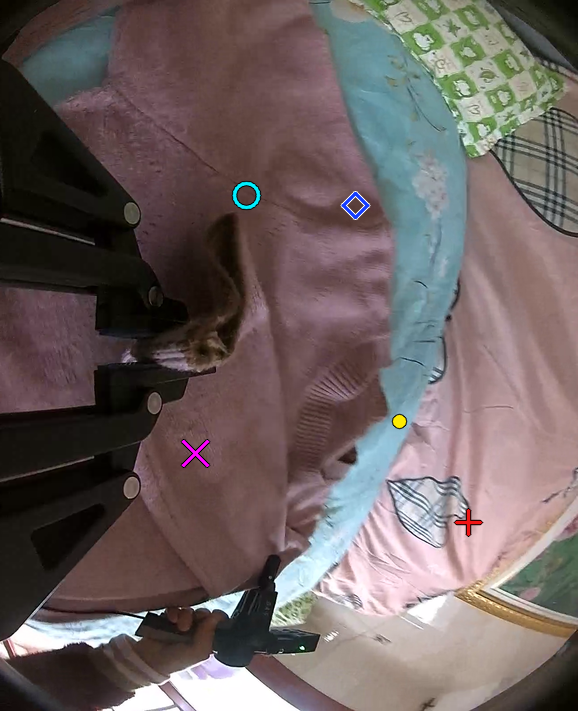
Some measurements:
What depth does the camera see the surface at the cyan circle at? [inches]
The camera is separated from the surface at the cyan circle by 5.6 in.
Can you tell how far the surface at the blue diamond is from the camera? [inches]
Seen from the camera, the surface at the blue diamond lies at a depth of 7.3 in.
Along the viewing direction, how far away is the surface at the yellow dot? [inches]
Relative to the camera, the surface at the yellow dot sits at a depth of 14.6 in.
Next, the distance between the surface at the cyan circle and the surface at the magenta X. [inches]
Measured point to point, the surface at the cyan circle and the surface at the magenta X are 7.2 in apart.
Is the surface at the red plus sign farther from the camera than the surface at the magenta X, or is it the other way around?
Comparing how far the surface at the red plus sign and the surface at the magenta X are from the camera, the farther is the surface at the red plus sign.
